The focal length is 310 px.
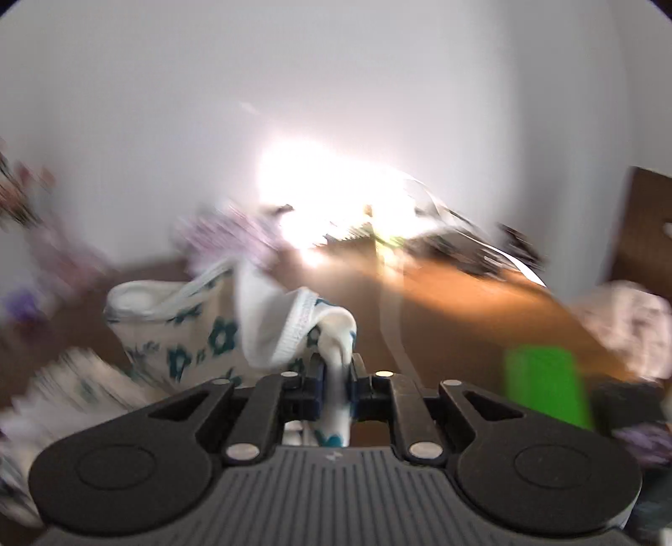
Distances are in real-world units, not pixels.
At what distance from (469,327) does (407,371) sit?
0.317 feet

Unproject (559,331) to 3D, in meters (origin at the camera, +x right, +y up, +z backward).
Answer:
(0.245, -0.050, -0.280)

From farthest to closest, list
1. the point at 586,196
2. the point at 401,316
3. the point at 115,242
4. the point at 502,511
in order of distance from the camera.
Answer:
the point at 115,242 > the point at 586,196 > the point at 401,316 > the point at 502,511

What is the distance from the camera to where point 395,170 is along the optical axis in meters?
0.705

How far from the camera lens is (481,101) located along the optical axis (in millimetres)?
606

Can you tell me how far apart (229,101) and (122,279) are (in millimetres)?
483

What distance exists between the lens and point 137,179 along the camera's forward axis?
0.721 metres

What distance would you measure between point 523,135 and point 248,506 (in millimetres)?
873

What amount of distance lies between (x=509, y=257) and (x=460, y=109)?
0.428 metres

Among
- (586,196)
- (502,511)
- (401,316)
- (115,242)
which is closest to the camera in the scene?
(502,511)

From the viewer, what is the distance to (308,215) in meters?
0.694

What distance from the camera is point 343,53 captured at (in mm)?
582

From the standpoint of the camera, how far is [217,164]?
0.711m

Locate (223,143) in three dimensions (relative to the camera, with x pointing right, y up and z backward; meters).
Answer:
(-0.285, 0.355, -0.689)

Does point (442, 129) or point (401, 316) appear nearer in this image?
point (401, 316)

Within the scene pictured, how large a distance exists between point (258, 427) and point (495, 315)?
327 millimetres

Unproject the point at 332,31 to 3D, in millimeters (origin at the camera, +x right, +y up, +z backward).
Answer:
(-12, 594, -554)

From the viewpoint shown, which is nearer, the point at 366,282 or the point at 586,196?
the point at 366,282

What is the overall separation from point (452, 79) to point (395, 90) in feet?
0.481

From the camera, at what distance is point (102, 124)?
0.639 metres

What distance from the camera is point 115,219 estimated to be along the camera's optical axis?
0.765 m

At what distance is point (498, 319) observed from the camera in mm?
316

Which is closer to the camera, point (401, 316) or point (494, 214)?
point (401, 316)
